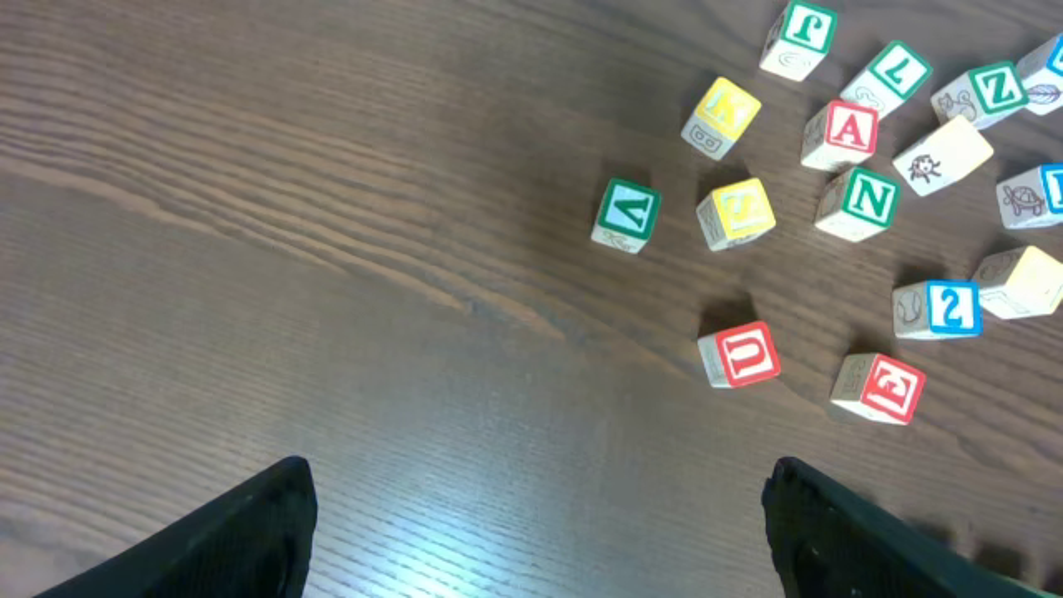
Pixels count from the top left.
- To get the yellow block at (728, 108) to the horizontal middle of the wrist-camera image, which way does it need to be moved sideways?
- Left
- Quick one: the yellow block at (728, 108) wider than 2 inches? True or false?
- False
